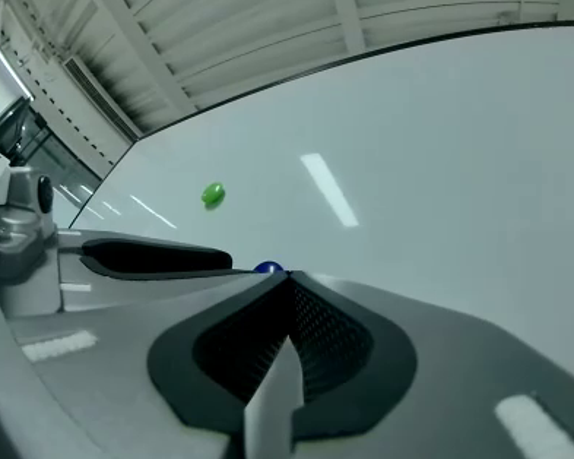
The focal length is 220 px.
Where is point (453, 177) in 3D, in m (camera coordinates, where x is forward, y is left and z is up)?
(0.138, -0.124, 0.032)

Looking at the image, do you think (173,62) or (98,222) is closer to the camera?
(98,222)

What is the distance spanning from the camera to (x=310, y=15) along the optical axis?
3.051 ft

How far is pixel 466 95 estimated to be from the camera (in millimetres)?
156

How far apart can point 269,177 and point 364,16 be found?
4.606 feet

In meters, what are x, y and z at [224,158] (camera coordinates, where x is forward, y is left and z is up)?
(0.293, 0.089, 0.096)

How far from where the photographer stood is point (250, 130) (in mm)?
302

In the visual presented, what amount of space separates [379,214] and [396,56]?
0.268 m

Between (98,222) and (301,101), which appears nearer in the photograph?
(301,101)

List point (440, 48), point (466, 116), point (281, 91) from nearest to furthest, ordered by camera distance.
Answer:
point (466, 116)
point (440, 48)
point (281, 91)

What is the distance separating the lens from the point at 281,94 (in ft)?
1.062

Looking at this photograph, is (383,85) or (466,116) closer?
(466,116)

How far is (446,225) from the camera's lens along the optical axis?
129mm

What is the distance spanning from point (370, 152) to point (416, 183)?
0.179 feet

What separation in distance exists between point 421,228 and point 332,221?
0.214 ft

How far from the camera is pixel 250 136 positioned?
29.4 cm

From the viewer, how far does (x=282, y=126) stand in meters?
0.270

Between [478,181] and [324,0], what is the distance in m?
1.452

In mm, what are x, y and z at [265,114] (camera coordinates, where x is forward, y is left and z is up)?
(310, 36, 175)

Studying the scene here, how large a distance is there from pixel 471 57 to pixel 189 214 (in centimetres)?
41.0

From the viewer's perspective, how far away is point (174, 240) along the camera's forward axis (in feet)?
0.818

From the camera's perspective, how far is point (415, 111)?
0.589 feet

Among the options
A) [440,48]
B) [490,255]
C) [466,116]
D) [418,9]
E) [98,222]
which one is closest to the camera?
[490,255]
